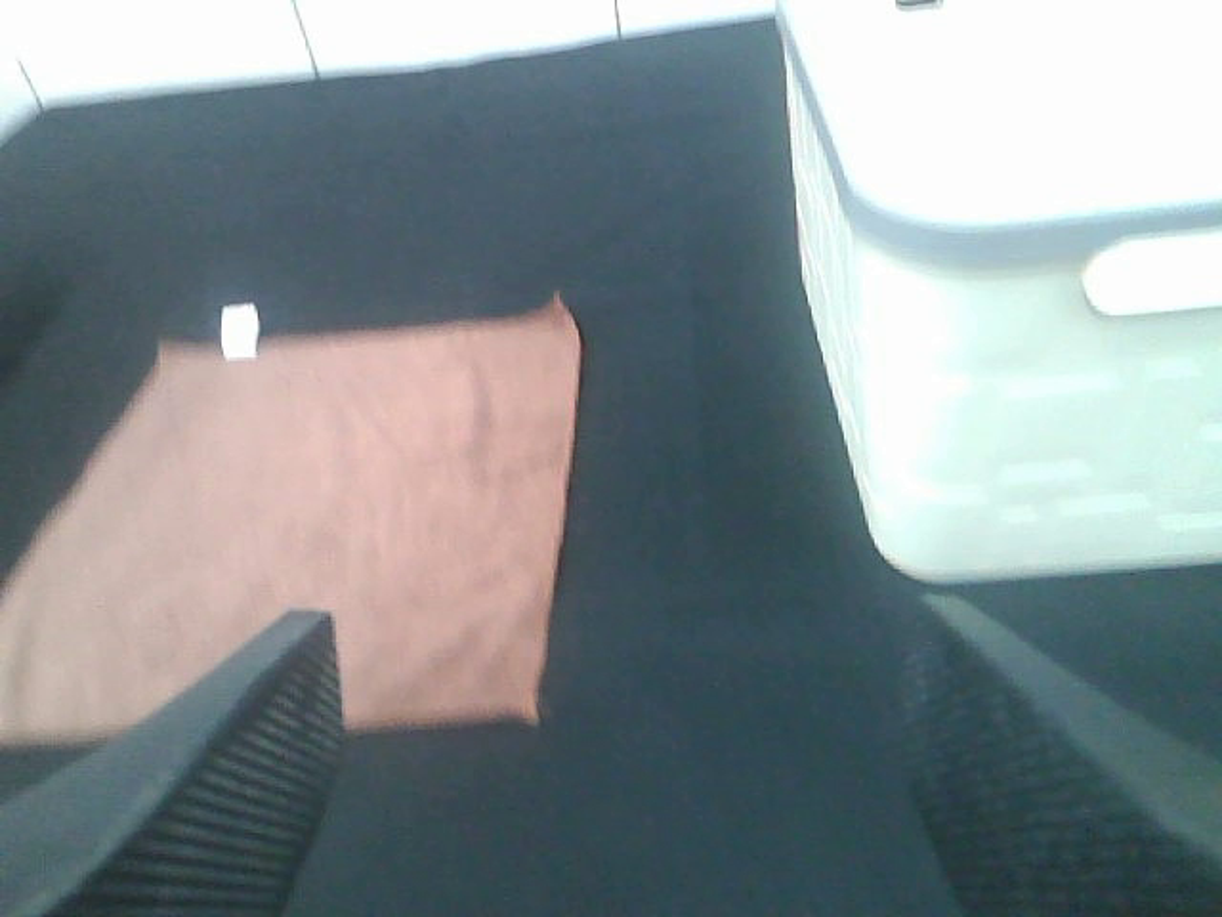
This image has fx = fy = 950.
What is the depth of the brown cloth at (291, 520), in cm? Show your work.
Actual size ≈ 32.2 cm
Edges: (41, 531), (564, 508)
Size in pixels = √((564 − 41)² + (531 − 508)²) = 524 px
Distance from the camera = focal length × actual size / size in pixels = 950 × 32.2 / 524 = 58.4 cm
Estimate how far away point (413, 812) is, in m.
0.42
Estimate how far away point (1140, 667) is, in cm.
42.7
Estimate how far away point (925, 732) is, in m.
0.11
